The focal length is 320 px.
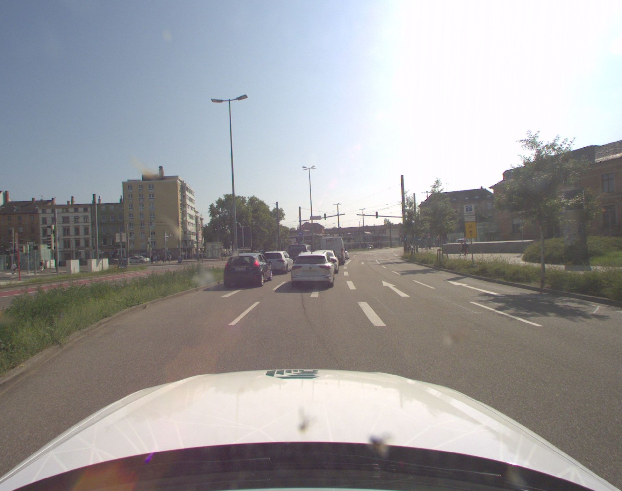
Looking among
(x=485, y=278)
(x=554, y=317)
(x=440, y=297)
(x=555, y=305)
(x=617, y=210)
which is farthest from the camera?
(x=617, y=210)

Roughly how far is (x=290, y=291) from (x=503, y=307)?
658 centimetres

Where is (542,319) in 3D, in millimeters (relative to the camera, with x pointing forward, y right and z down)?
(6959, 4725, 1500)

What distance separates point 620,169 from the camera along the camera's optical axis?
43063 mm

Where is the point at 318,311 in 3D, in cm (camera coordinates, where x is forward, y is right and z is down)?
(778, 15, 159)

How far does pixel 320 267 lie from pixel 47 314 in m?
8.48

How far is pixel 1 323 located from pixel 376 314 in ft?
23.2

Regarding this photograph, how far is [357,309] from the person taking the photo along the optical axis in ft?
26.5

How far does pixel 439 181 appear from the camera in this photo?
24.2 metres

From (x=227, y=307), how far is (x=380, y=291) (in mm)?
5587

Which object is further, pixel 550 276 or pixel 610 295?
pixel 550 276

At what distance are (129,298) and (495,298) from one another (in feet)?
33.6

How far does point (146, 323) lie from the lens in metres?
6.46

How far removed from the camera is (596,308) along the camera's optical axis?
7.97 m

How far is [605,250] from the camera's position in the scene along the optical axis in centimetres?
1882

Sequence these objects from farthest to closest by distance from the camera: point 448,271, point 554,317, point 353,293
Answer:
point 448,271 > point 353,293 > point 554,317

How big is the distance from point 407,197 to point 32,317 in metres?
34.3

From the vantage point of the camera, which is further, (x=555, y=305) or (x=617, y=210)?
(x=617, y=210)

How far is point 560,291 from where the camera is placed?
405 inches

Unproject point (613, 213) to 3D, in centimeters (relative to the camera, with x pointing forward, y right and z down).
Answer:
(4411, 3847, -398)

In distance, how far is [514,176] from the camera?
12030 mm

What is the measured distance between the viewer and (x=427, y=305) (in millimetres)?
8599

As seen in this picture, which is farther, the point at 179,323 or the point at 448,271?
the point at 448,271
